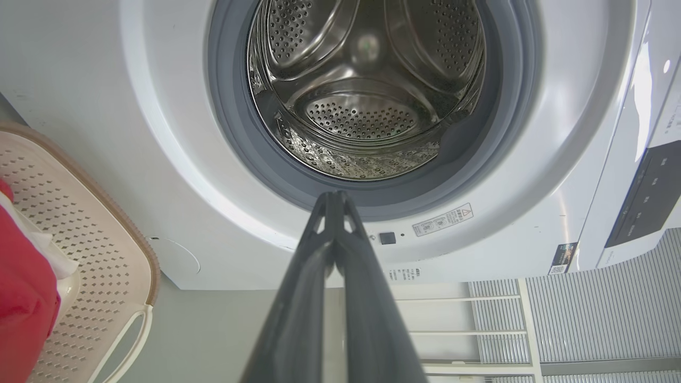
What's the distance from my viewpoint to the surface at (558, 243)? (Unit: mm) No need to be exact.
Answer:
roughly 342 mm
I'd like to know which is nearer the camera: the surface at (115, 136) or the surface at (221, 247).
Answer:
the surface at (115, 136)
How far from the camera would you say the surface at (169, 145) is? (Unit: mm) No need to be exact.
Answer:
roughly 339 mm
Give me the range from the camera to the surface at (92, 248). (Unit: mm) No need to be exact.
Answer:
roughly 377 mm
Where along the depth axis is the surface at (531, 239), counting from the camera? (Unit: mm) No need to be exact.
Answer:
roughly 342 mm
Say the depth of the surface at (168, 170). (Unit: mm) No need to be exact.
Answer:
roughly 355 mm
